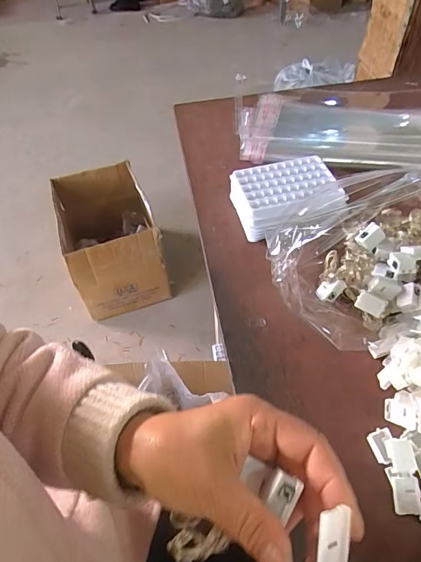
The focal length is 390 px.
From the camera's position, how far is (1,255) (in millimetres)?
1569

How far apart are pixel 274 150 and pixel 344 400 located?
0.368 meters

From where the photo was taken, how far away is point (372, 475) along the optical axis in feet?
1.095

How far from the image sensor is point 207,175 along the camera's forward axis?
0.601 m

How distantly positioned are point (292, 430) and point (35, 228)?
155.1 cm

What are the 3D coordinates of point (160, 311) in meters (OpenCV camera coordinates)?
(-0.168, 0.102, 1.318)

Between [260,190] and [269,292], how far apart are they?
143 millimetres

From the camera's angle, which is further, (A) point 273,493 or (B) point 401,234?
(B) point 401,234

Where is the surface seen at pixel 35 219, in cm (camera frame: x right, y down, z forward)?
(-69.8, -24.4, 157.2)

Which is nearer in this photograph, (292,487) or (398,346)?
(292,487)

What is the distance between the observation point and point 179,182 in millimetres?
1849

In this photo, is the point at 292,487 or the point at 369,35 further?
the point at 369,35

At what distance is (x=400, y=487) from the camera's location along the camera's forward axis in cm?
31.6

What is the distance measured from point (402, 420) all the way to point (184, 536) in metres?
0.225

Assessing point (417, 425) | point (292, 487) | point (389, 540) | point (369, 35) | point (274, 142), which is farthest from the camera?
point (369, 35)

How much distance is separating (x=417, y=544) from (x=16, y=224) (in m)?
1.667

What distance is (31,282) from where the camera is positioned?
1.502 metres

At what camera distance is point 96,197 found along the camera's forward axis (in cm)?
139.1

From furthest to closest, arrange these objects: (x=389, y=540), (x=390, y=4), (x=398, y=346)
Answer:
(x=390, y=4), (x=398, y=346), (x=389, y=540)

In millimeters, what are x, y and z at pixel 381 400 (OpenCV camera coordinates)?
(157, 111, 364)

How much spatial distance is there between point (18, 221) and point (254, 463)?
5.349 feet

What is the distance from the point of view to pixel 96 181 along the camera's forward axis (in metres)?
1.355

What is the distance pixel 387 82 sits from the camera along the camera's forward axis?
73.7 centimetres
